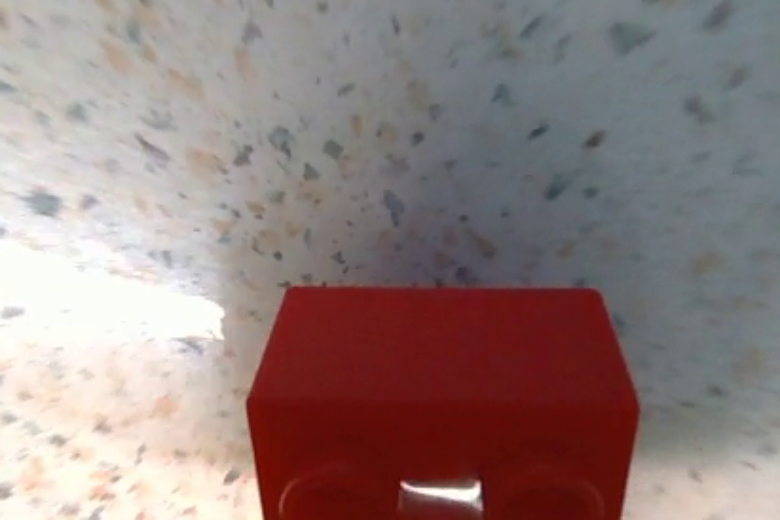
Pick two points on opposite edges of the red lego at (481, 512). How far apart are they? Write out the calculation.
Physical span ≈ 3.1 cm
Opposite edges: (264, 512), (619, 512)
Span in the image = 619 − 264 = 355 px
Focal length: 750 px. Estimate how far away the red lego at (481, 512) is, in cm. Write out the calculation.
Distance = focal length × physical span / span in the image = 750 × 3.1 / 355 = 6.5 cm
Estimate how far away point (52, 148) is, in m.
0.09
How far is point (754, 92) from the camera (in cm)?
8.4
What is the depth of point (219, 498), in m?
0.11
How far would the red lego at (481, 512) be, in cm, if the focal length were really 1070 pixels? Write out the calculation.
Distance = focal length × physical span / span in the image = 1070 × 3.1 / 355 = 9.3 cm
